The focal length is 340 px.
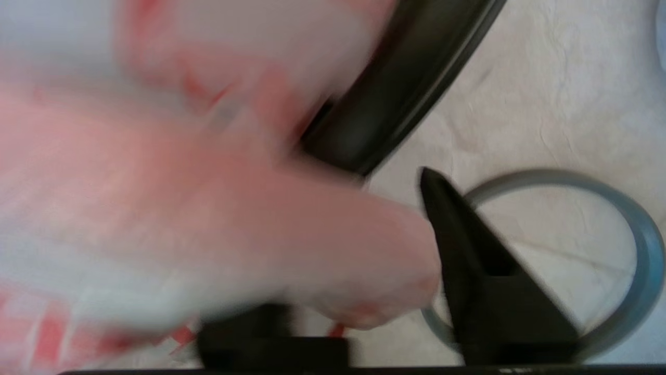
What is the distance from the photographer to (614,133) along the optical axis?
317 millimetres

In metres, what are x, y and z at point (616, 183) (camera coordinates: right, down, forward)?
(0.285, -0.006, 0.331)

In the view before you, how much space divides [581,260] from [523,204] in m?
0.098

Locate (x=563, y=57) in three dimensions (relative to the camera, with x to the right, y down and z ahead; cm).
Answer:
(21.1, -12.2, 30.3)

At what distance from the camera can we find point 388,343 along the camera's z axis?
1.420ft

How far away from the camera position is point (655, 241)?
0.342m

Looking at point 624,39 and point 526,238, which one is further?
point 526,238

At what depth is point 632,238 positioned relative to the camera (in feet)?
1.145

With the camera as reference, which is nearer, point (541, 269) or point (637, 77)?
point (637, 77)

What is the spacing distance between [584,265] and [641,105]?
174mm

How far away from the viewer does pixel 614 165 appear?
0.326 metres

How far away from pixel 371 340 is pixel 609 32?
0.416 meters

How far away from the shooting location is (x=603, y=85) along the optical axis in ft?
1.003

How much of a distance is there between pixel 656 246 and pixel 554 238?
0.322ft

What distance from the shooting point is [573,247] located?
36.1cm

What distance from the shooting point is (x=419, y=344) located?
1.410ft

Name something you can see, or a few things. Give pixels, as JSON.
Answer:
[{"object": "new bag", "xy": [234, 208]}, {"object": "bin", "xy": [406, 88]}, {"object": "grey ring", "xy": [645, 250]}]
